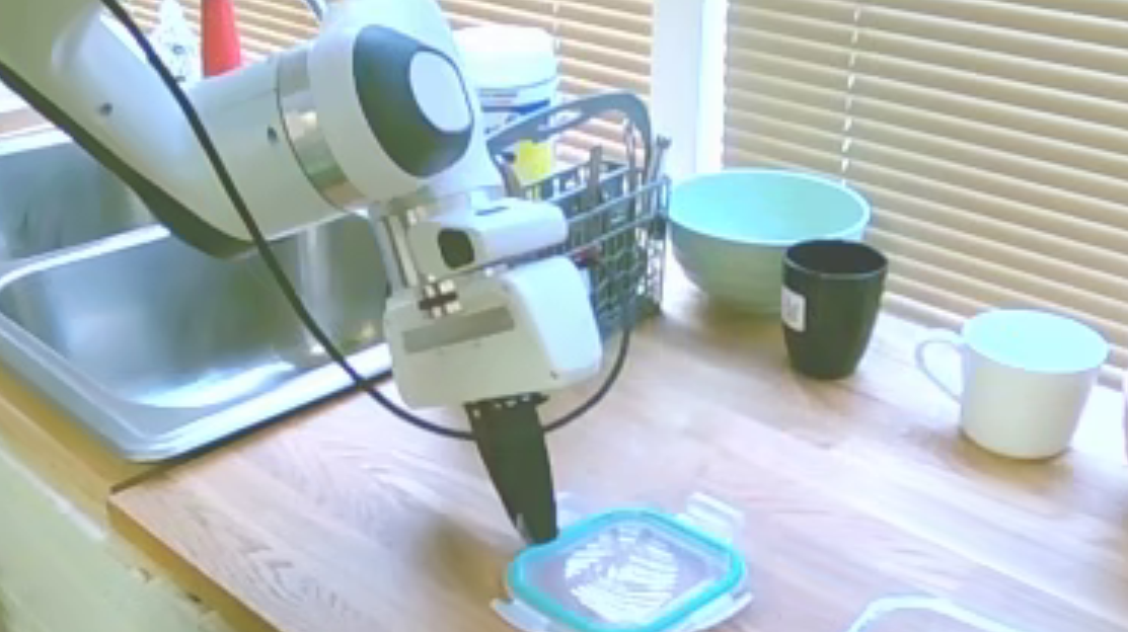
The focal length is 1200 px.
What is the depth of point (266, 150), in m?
0.629
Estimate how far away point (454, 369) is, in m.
0.766
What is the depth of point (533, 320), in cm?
67.3
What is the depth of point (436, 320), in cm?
77.0
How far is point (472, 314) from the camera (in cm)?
73.2
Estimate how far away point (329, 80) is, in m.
0.613
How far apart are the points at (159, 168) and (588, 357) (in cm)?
25.3
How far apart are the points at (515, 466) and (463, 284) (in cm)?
12.6
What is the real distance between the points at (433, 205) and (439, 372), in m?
0.121
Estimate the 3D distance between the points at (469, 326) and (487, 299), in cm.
3.7
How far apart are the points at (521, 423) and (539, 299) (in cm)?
10.6
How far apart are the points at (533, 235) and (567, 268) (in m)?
0.027
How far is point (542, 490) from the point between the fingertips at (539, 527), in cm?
2.8
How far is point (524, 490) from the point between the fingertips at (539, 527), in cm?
3.4
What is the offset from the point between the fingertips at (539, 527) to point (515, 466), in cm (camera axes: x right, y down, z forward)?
-1.5, -4.1, -2.3
